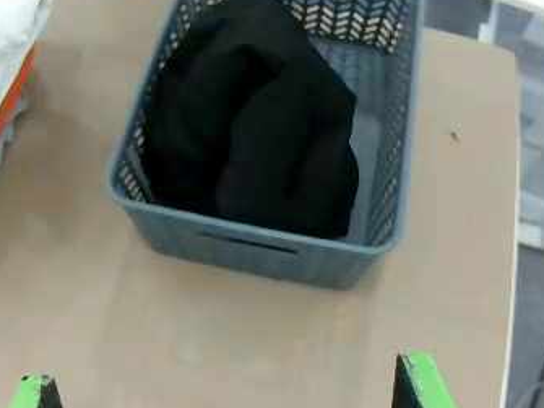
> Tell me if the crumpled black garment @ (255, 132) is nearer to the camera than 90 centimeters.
yes
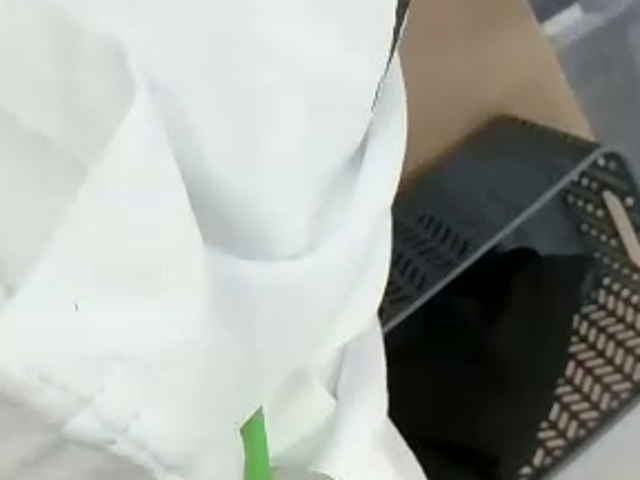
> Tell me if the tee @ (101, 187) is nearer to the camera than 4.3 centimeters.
no
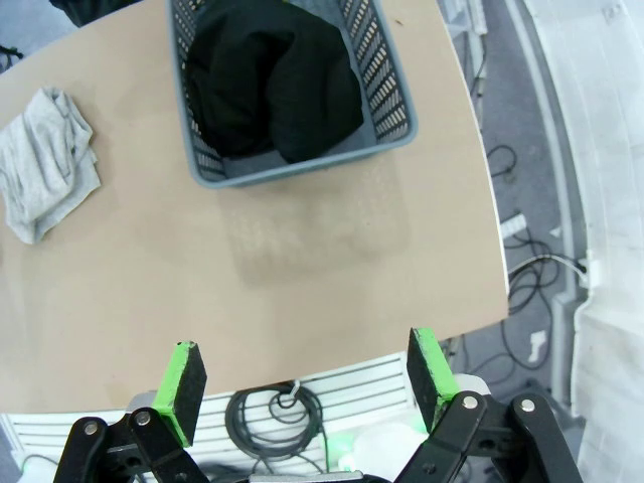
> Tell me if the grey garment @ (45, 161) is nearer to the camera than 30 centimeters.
no
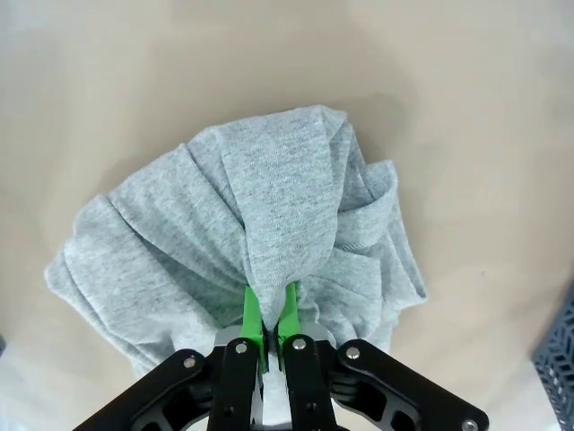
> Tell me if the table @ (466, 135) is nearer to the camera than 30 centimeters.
yes
